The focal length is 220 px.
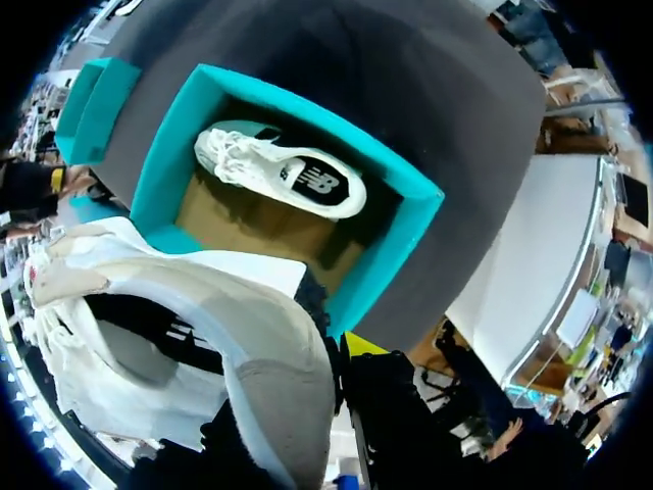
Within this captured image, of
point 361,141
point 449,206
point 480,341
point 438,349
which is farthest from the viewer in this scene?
point 438,349

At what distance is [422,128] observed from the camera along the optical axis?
1.039 ft

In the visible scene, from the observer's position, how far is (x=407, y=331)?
427 mm

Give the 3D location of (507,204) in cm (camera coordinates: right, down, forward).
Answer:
(40.4, -9.9, 34.3)

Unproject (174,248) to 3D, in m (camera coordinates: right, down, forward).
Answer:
(-0.266, -0.002, 0.317)

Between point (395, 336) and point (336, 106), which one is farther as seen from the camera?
point (395, 336)

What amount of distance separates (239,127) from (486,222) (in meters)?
0.487

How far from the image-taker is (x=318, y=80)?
0.300m

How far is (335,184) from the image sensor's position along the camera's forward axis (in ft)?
0.981

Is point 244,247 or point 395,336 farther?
point 395,336

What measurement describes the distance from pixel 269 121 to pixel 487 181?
1.424 feet

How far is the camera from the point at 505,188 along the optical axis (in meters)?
0.333

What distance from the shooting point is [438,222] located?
362 mm

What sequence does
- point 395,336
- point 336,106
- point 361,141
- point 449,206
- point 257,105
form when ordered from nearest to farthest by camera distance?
1. point 361,141
2. point 257,105
3. point 336,106
4. point 449,206
5. point 395,336

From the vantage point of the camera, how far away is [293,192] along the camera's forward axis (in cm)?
27.6

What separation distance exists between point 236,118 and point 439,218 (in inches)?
16.39

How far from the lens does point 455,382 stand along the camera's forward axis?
1.338 m

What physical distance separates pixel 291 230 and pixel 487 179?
0.406 m

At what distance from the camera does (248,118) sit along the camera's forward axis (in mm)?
314

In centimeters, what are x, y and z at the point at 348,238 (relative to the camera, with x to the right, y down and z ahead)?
(4.0, -1.9, 36.9)

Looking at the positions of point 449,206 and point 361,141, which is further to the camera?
point 449,206

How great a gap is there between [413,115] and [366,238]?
0.245m

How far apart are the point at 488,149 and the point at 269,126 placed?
424 millimetres
